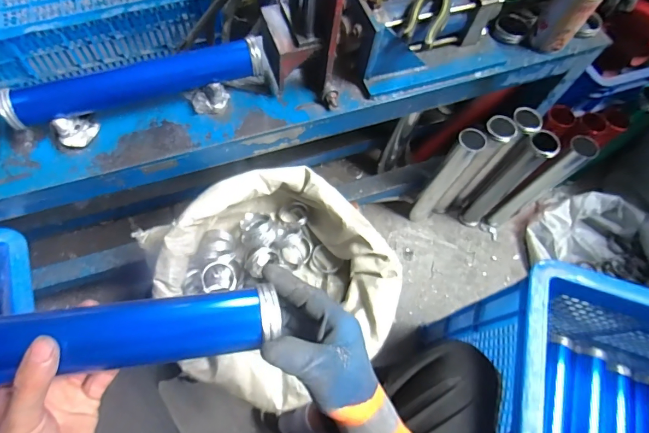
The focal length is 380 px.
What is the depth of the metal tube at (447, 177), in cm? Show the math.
Endpoints: (479, 129), (411, 221)
True span ≈ 27.8 cm
Span in the image = √((479 − 411)² + (221 − 129)²) = 114 px
Depth = focal length × true span ÷ span in the image = 380 × 27.8 ÷ 114 = 92.7 cm
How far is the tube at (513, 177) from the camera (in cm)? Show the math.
Endpoints: (460, 220), (554, 135)
True span ≈ 31.0 cm
Span in the image = √((554 − 460)² + (220 − 135)²) = 127 px
Depth = focal length × true span ÷ span in the image = 380 × 31.0 ÷ 127 = 92.8 cm
